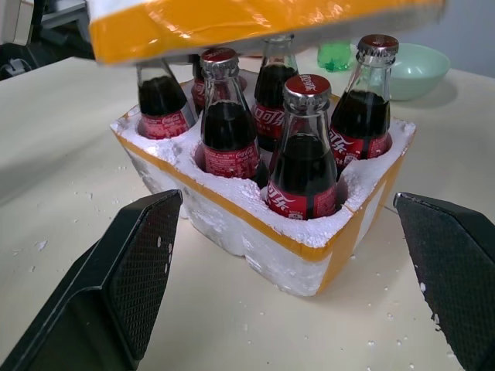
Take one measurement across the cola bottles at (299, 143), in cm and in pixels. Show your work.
Physical size ≈ 9.5 cm
Opposite edges: (299, 75), (299, 219)
Apparent size = 219 − 75 = 144 px
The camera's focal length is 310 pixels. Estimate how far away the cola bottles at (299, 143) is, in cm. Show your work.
Depth = focal length × physical size ÷ apparent size = 310 × 9.5 ÷ 144 = 20.5 cm
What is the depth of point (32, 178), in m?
0.428
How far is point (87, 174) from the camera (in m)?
0.425
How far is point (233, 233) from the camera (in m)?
0.256
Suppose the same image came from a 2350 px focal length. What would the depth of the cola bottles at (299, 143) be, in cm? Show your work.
Depth = focal length × physical size ÷ apparent size = 2350 × 9.5 ÷ 144 = 155.0 cm
